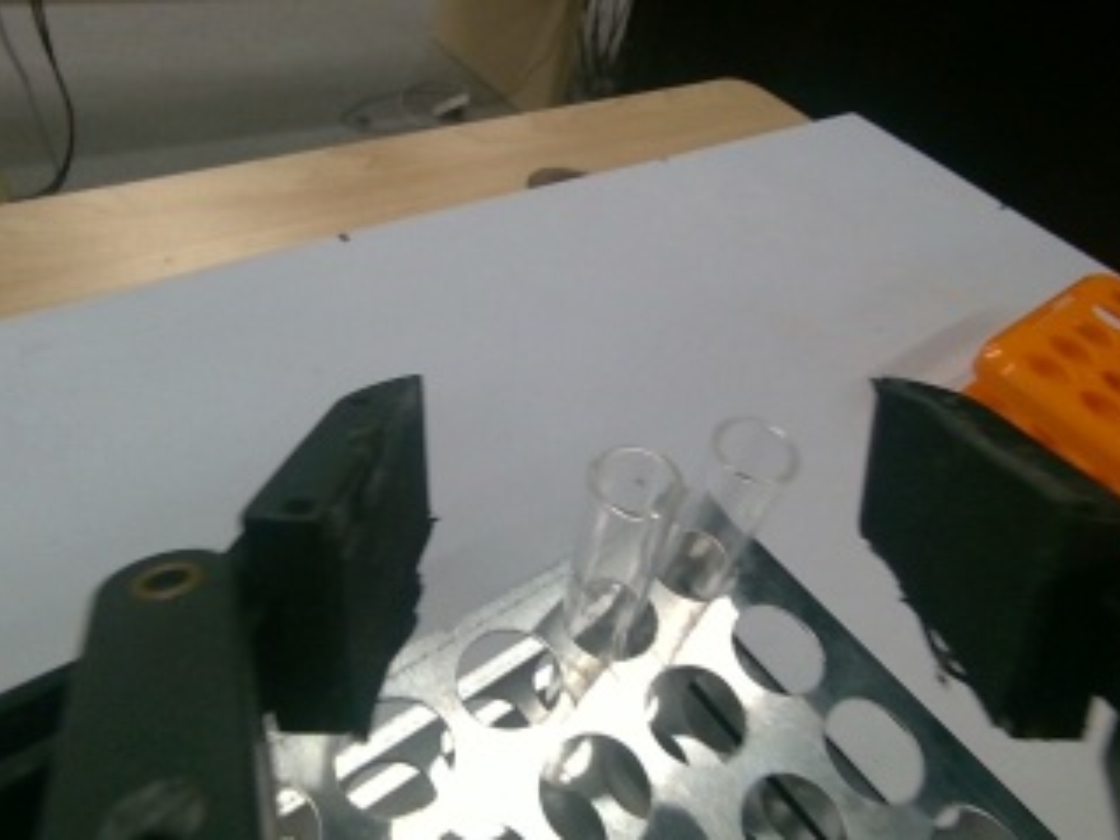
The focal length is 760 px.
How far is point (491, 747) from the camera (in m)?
0.124
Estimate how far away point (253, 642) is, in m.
0.066
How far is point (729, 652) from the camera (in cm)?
14.5
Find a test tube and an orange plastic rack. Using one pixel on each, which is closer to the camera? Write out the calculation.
Test tube: at (635, 481), depth ≈ 12.1 cm
Orange plastic rack: at (1107, 376), depth ≈ 28.7 cm
Compare the depths: 12.1 < 28.7
Answer: test tube
